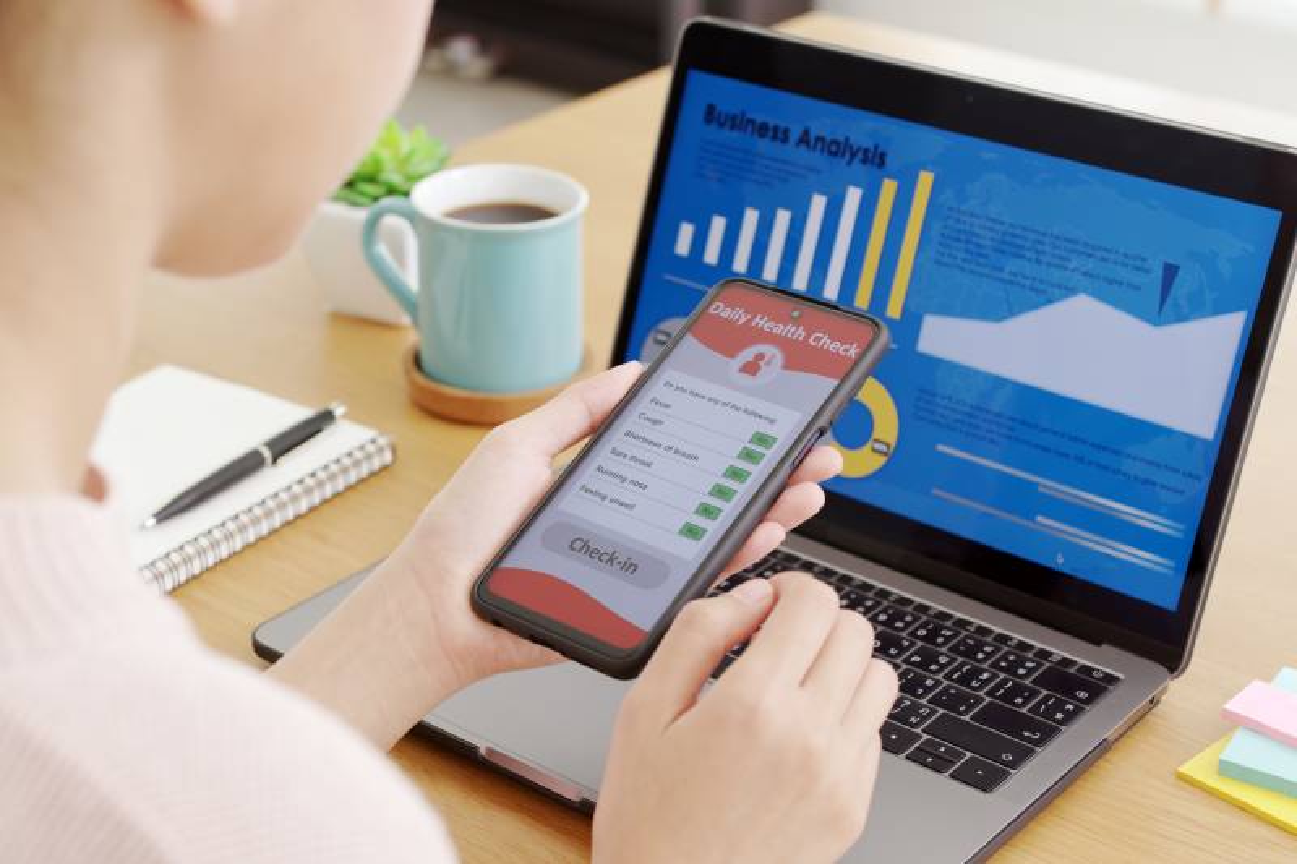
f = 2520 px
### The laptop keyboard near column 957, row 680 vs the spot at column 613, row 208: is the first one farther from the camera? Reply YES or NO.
NO

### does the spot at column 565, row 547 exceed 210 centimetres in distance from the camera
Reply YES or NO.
NO

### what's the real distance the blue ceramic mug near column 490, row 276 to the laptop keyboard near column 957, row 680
Approximately 32.9 centimetres

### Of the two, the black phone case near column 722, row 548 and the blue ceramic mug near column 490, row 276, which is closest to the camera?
The black phone case

